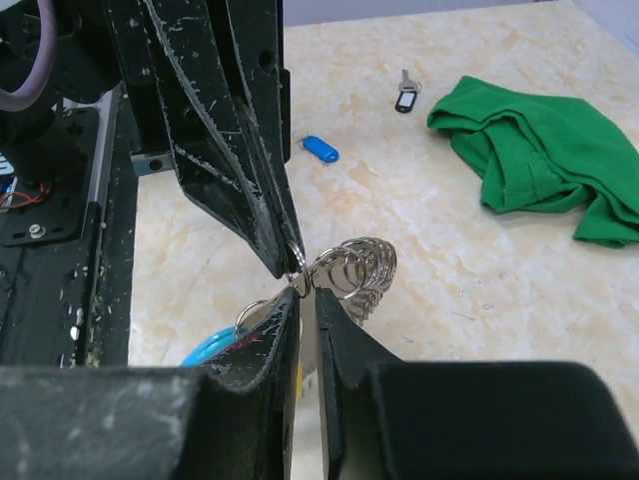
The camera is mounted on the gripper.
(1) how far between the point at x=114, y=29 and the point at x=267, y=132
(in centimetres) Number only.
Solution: 6.8
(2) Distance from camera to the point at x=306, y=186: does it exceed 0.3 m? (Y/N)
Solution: Y
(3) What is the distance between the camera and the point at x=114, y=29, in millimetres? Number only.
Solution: 143
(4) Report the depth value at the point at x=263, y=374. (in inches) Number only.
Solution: 2.7
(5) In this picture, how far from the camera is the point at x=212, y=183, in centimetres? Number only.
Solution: 18.4
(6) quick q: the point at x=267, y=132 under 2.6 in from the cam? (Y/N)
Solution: N
